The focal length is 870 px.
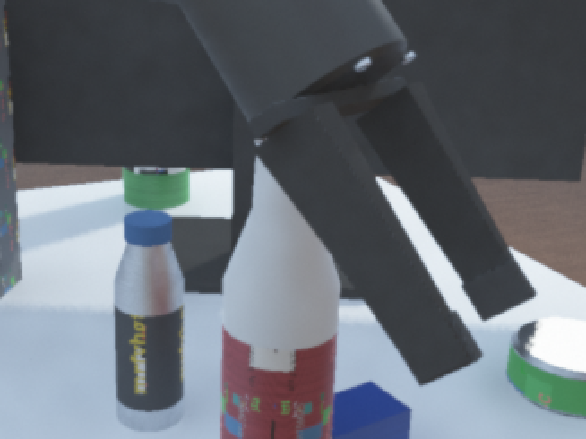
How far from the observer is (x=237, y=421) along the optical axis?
44.9 cm

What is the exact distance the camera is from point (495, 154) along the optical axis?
792 mm

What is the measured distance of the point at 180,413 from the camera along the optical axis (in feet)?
1.854

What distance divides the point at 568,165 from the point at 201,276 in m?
0.343

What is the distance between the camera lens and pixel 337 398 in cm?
54.5

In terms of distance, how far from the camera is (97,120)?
775 millimetres

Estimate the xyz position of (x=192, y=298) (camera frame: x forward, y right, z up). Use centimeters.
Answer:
(73.9, -8.7, -6.7)

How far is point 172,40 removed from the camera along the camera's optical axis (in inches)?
29.58

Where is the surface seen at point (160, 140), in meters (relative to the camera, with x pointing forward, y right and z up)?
(0.783, -0.122, 0.072)

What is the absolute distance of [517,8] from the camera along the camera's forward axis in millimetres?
747

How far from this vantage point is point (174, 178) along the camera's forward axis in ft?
3.086
